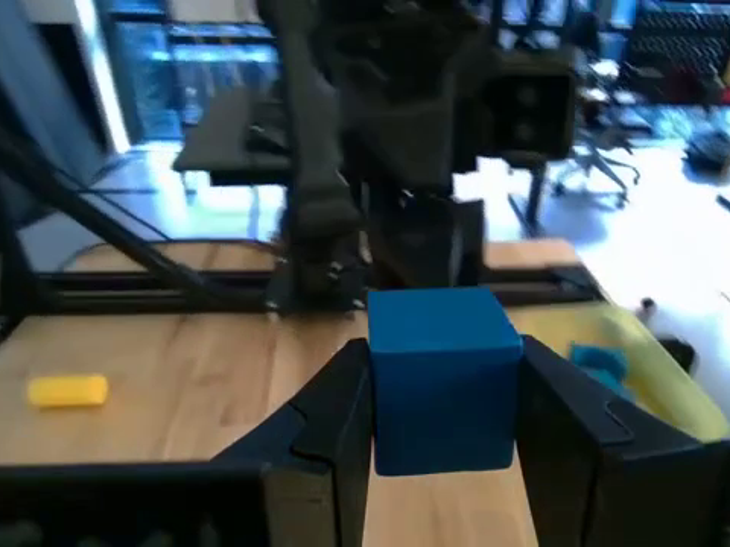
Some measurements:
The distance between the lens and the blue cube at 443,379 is 9.2 centimetres.
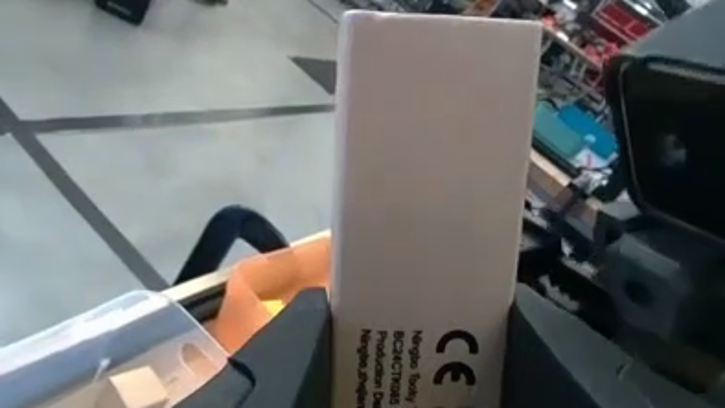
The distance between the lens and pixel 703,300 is 15.3 centimetres.
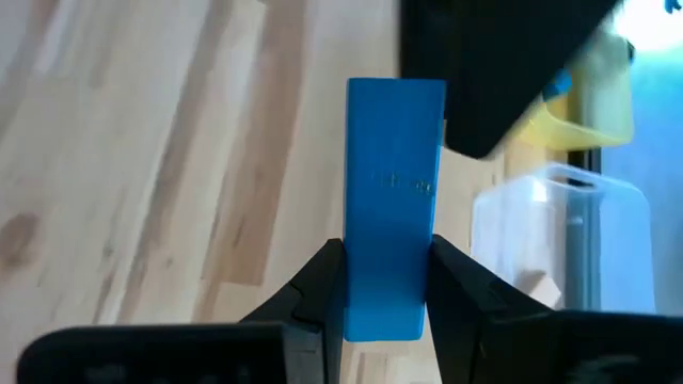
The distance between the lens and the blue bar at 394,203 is 9.1 centimetres.
